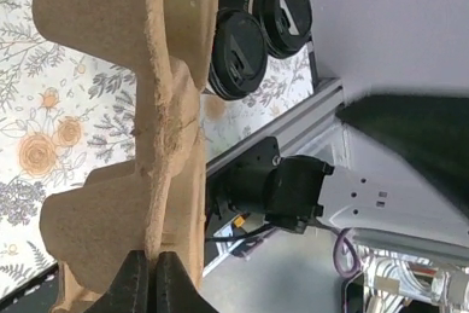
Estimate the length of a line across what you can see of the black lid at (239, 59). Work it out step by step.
Physical size ~ 8.4 cm
Edges: (235, 99), (244, 11)
Size in pixels = sqrt((244 - 235)**2 + (99 - 11)**2) = 88 px
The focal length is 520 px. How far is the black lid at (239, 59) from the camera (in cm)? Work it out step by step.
Depth = focal length * physical size / size in pixels = 520 * 8.4 / 88 = 49.6 cm
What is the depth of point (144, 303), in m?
0.104
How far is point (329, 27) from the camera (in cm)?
85.0
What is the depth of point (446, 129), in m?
0.140
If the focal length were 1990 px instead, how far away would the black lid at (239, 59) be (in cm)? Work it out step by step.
Depth = focal length * physical size / size in pixels = 1990 * 8.4 / 88 = 190.0 cm
